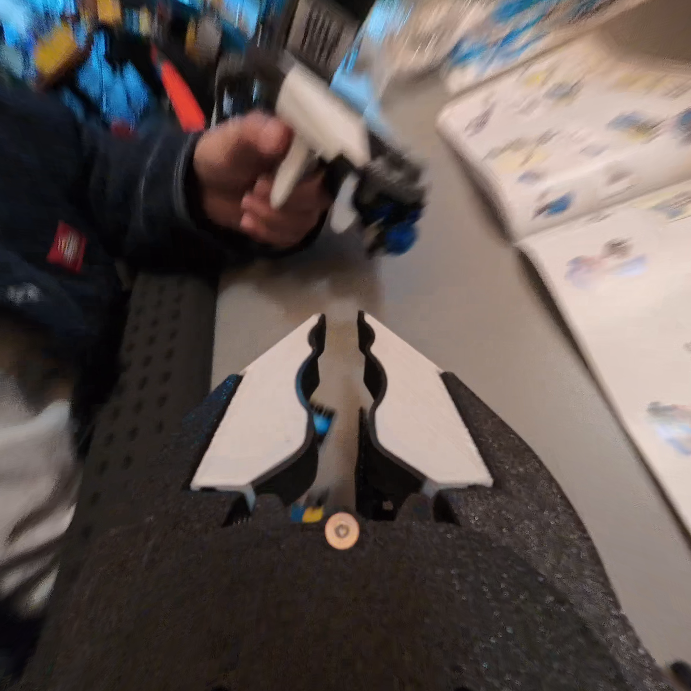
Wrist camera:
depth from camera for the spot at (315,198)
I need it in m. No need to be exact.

about 0.20m

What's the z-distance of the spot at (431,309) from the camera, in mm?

about 204mm

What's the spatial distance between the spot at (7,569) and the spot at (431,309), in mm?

about 345mm

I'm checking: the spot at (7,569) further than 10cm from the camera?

yes

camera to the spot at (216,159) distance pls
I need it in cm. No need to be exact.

about 20cm

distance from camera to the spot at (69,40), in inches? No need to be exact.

about 86in

